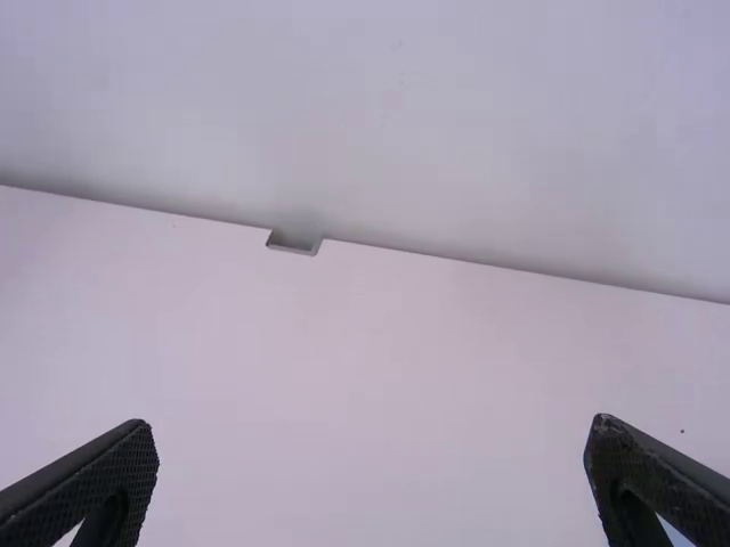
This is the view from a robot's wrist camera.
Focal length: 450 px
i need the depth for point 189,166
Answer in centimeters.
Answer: Point 189,166 sits about 54.1 centimeters away.
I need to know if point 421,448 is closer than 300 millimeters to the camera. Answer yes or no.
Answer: no
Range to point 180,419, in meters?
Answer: Roughly 0.397 meters.
